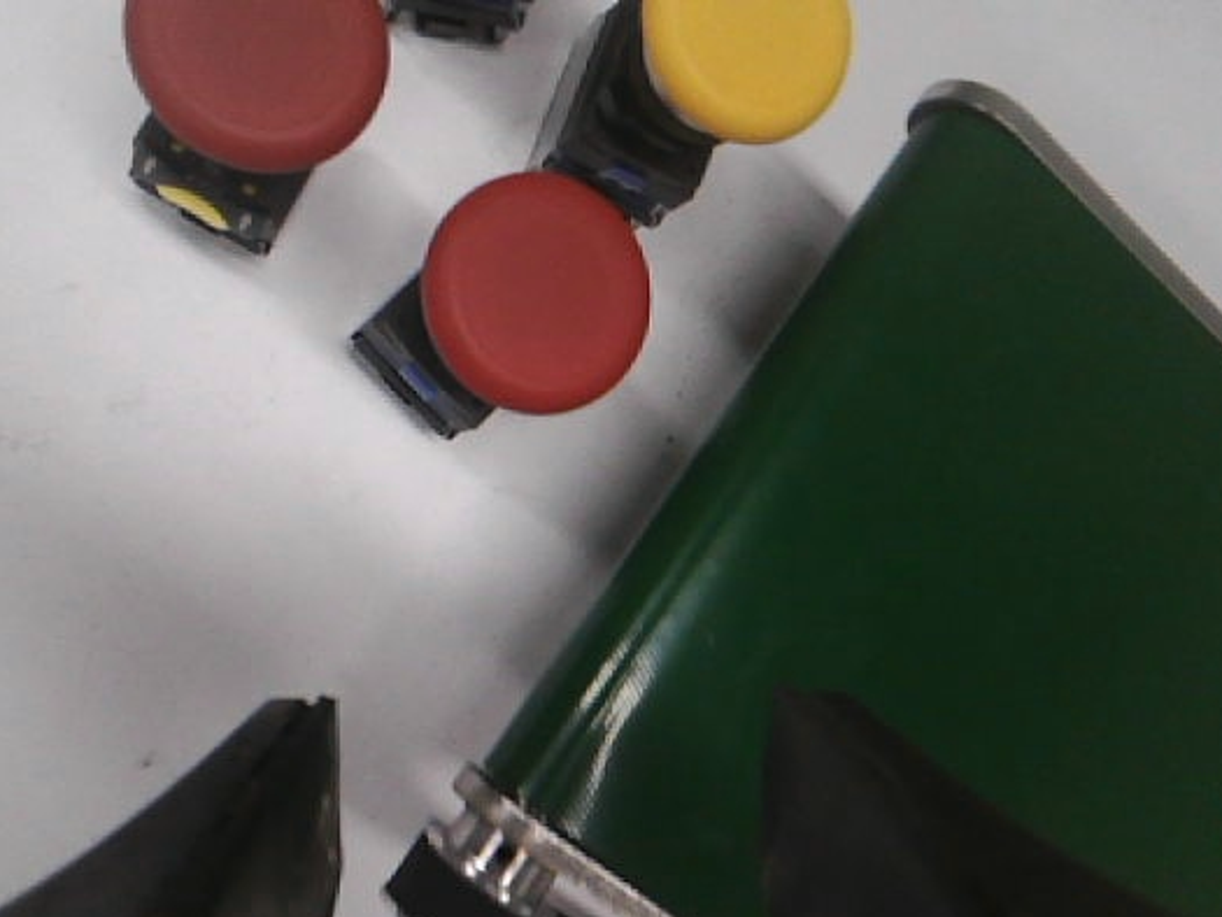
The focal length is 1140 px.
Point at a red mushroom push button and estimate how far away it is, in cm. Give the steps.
Position in the image: (520, 315)
Endpoints: (437, 231), (600, 394)
Size in pixels = sqrt((600 - 437)^2 + (394 - 231)^2) = 231 px
True size: about 3.7 cm
Distance = focal length * true size / size in pixels = 1140 * 3.7 / 231 = 18.3 cm
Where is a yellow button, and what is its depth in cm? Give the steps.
Position in the image: (748, 70)
Endpoints: (650, 72), (843, 72)
Size in pixels = 843 - 650 = 193 px
True size: about 3.4 cm
Distance = focal length * true size / size in pixels = 1140 * 3.4 / 193 = 20.1 cm
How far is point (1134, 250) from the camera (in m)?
0.22
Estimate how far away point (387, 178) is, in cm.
25.0
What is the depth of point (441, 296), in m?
0.18
